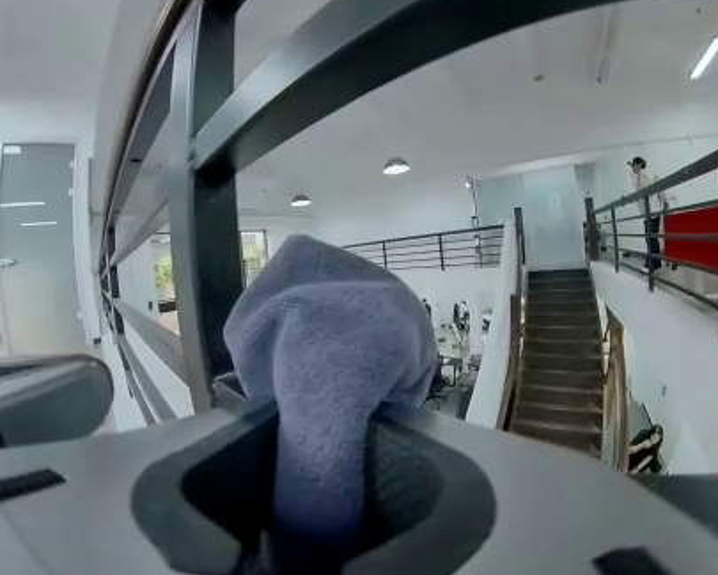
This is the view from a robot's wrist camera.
How much extra depth does the spot at pixel x=401, y=229 have over the spot at pixel x=114, y=80 (cm)? -> 587 centimeters.
How much extra depth does the spot at pixel x=442, y=123 have over the spot at pixel x=474, y=57 (cm)? -> 204 centimeters.
How much extra depth does the spot at pixel x=483, y=274 have over the spot at pixel x=522, y=377 (cm)? -> 204 centimeters.
Work out how far the spot at pixel x=132, y=204 is from the camera's viewpoint. In cm, please. -> 469 centimeters.
Measure how far the spot at pixel x=483, y=274 and the spot at pixel x=132, y=204 are from each other. In cm, please. -> 816 centimeters.
Q: distance between the spot at pixel x=442, y=123 and the spot at pixel x=522, y=377 (cm)? -> 533 centimeters.
